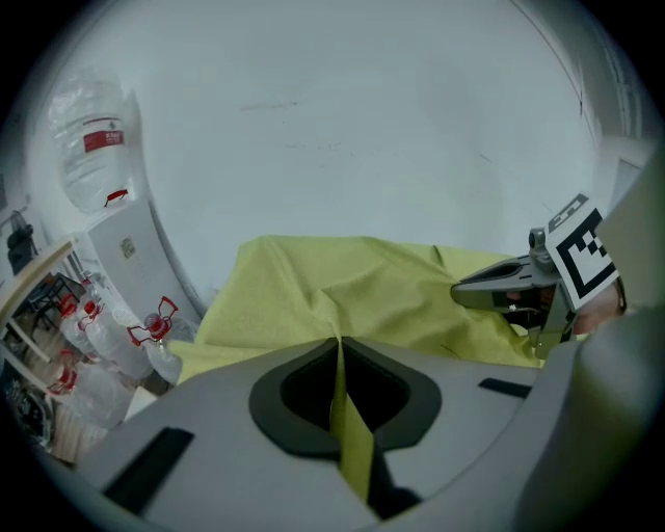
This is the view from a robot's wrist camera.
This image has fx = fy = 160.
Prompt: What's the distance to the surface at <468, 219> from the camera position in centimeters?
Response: 50.4

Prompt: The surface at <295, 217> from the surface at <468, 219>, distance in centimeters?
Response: 66.0

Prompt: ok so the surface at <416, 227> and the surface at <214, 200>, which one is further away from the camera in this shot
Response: surface at <416, 227>

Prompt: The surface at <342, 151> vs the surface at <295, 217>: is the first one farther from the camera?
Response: no

